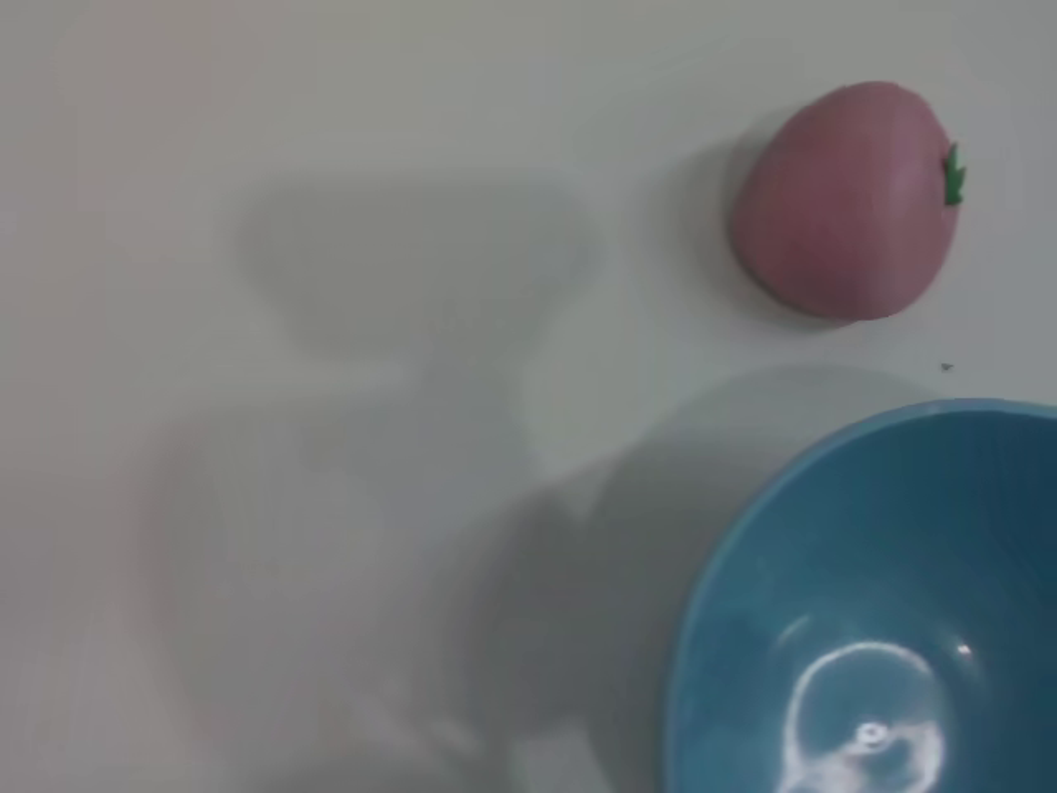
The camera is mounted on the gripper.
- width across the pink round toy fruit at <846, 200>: 2.3 inches
